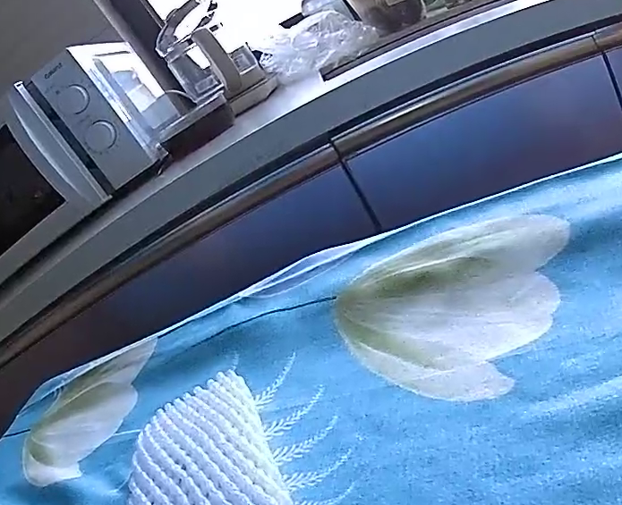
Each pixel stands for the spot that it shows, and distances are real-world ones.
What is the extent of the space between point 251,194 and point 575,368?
1.578ft

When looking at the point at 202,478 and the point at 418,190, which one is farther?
the point at 418,190

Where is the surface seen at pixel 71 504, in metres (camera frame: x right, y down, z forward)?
(-0.149, 0.148, 0.288)

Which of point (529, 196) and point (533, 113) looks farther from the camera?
point (533, 113)

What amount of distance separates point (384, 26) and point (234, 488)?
0.95 meters

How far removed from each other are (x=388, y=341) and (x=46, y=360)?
0.62m

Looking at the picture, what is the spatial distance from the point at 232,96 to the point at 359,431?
0.84m

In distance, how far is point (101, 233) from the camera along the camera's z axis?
25.43 inches

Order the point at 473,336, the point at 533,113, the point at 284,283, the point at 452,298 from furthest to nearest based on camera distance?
the point at 533,113 → the point at 284,283 → the point at 452,298 → the point at 473,336

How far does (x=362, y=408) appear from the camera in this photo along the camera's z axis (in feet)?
0.79

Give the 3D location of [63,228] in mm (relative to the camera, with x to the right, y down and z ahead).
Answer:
(-394, -58, 836)

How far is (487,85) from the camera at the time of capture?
22.55 inches

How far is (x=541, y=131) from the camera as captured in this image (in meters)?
0.59

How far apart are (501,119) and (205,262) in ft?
1.26

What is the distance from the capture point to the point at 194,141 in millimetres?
851

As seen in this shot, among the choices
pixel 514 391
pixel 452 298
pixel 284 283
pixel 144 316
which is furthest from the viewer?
pixel 144 316

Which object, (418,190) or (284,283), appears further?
(418,190)

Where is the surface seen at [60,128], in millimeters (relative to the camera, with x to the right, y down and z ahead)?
(-377, -216, 789)

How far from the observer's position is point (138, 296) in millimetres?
678

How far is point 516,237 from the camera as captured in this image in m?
0.27

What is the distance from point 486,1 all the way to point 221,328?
2.923 feet

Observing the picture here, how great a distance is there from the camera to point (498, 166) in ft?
1.98

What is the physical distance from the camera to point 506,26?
55.0 cm
